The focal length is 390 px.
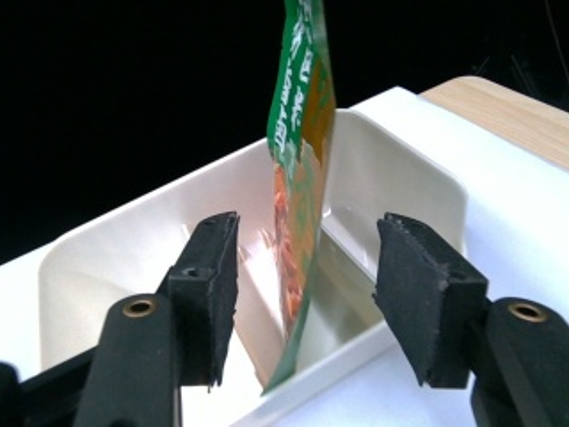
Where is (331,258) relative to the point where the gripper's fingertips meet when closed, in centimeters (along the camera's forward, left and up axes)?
(14.5, -2.6, -2.4)

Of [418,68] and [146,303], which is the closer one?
[146,303]

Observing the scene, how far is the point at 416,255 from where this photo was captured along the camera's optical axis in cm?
8.3

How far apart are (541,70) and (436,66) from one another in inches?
11.63

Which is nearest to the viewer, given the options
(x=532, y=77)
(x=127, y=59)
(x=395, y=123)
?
(x=395, y=123)

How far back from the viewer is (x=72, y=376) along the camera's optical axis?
0.063m

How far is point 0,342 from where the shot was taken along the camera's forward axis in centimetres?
30.7

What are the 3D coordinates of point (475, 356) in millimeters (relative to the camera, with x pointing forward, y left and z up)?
(73, -35, -27)

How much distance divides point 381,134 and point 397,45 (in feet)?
3.493

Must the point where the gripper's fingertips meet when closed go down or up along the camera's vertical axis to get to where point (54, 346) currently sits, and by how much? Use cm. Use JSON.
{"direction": "down", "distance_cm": 6.3}

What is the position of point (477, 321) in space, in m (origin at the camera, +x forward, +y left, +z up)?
(0.074, -0.036, -0.020)

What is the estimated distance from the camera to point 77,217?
1060 mm

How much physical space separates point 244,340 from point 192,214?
0.095 m

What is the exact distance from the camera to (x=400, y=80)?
1268mm

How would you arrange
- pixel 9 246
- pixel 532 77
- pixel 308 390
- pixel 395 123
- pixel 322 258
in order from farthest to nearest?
1. pixel 532 77
2. pixel 9 246
3. pixel 395 123
4. pixel 322 258
5. pixel 308 390

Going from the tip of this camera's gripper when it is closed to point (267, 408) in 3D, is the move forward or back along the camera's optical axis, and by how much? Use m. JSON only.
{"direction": "forward", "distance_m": 0.087}

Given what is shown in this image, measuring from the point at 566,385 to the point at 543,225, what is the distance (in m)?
0.279

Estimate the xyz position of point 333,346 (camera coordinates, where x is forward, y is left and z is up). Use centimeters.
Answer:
(25.3, -3.2, -8.6)

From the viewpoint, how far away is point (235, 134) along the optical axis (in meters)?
1.081

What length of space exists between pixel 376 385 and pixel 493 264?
120 mm

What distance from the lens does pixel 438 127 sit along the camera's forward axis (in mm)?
397

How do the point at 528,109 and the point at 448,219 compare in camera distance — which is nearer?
the point at 448,219

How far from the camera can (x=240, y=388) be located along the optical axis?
9.69 inches

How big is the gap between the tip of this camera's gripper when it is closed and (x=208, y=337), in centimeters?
4.7

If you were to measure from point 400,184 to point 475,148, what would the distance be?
15.1cm

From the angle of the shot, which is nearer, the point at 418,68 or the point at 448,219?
the point at 448,219

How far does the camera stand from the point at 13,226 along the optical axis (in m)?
1.001
